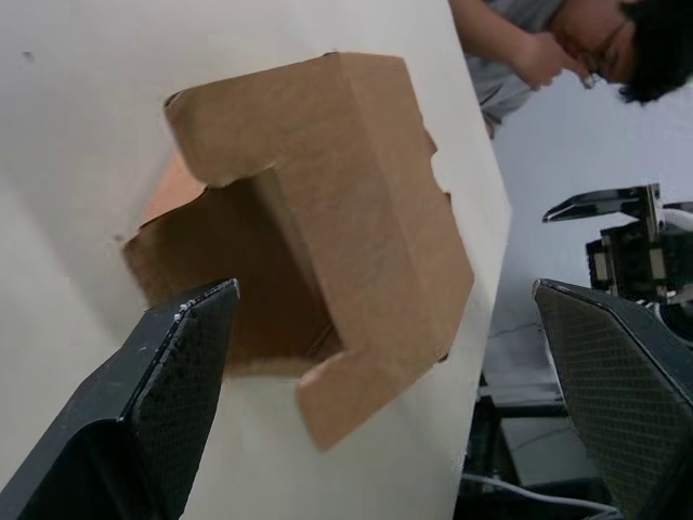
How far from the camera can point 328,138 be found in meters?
0.11

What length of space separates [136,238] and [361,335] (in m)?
0.07

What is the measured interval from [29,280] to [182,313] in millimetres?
52

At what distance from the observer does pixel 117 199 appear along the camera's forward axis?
117mm

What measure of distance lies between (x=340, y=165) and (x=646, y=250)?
24.9 cm

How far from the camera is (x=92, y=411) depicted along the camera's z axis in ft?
0.19

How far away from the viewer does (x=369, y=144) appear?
0.408 ft

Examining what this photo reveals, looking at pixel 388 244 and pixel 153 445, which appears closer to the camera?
pixel 153 445

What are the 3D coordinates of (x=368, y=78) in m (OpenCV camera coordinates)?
(0.008, -0.057, 0.133)

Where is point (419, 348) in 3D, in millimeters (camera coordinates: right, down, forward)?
(24, 28, 136)

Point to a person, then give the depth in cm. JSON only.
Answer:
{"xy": [563, 55], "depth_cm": 87.1}

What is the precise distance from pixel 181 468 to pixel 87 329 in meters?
0.05

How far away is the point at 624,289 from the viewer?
273 millimetres

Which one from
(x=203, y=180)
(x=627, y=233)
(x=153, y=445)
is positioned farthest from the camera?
(x=627, y=233)

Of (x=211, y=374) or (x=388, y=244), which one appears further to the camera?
(x=388, y=244)

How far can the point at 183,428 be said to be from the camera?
0.07 metres

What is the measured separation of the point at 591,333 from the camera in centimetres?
7.8

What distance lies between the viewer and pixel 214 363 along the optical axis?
0.277 ft
